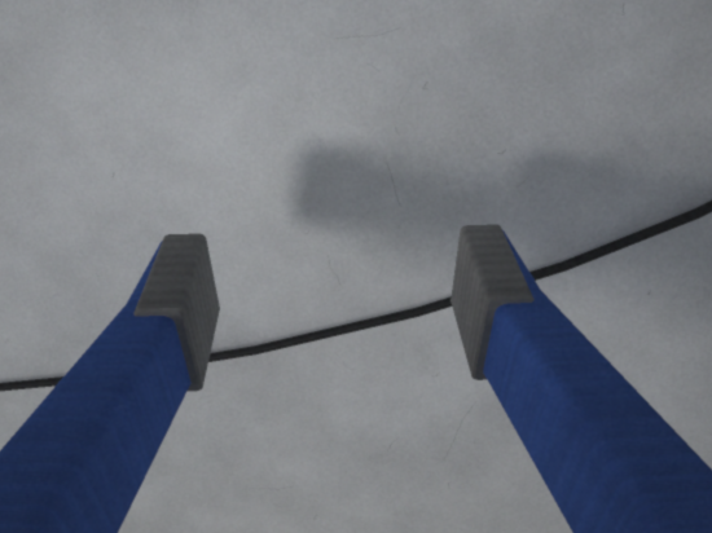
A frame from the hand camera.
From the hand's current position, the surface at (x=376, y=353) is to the right.
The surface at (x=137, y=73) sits 15.1 cm from the camera.
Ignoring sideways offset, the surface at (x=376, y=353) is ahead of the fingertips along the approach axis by 2.5 cm.
